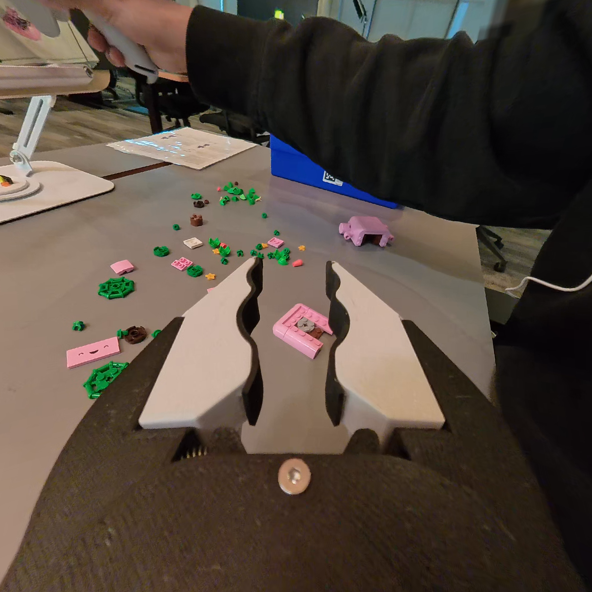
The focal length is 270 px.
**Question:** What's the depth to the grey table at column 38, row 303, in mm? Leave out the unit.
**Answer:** 236

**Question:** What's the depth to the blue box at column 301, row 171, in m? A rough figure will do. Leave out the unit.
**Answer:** 0.54

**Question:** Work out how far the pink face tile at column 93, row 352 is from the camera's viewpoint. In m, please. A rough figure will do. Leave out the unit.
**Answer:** 0.21

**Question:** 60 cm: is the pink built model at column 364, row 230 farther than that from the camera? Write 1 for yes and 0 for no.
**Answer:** 0

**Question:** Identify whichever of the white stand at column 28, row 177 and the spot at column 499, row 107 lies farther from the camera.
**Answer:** white stand at column 28, row 177

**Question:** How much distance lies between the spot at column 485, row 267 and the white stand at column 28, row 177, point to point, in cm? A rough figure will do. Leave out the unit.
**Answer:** 227

